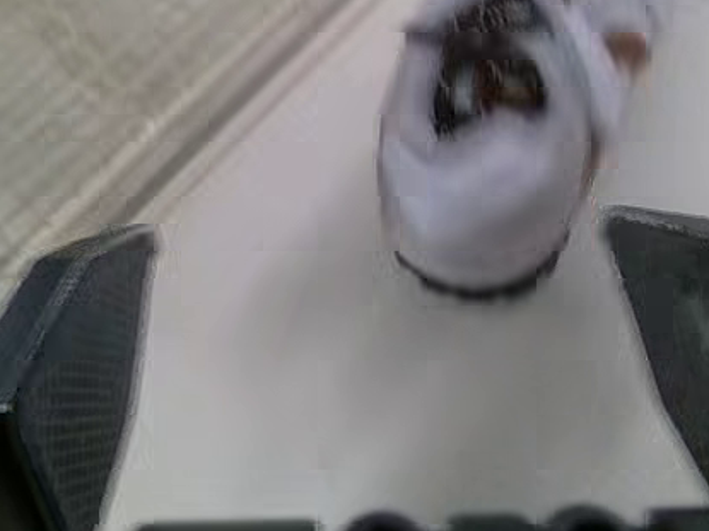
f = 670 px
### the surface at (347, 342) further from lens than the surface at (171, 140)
no

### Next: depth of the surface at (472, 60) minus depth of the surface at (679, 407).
By about 0.079 m.

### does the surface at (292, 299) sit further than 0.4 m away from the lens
no

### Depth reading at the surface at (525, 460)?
The depth is 0.178 m.

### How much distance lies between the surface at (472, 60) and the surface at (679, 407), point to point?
Approximately 0.106 m.

